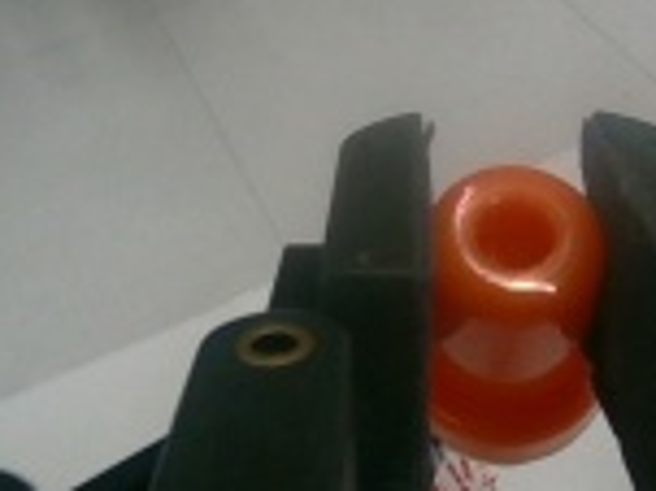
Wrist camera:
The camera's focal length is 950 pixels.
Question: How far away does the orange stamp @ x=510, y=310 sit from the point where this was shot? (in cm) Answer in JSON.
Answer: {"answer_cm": 8.3}

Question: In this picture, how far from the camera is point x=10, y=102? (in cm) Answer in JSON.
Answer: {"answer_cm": 23.8}

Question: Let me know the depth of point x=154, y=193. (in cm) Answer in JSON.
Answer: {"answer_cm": 21.0}

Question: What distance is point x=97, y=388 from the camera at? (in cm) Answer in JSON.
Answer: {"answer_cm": 17.8}

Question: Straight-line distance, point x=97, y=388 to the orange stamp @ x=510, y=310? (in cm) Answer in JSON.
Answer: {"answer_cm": 11.3}

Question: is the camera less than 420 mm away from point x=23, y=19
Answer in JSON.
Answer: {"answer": true}

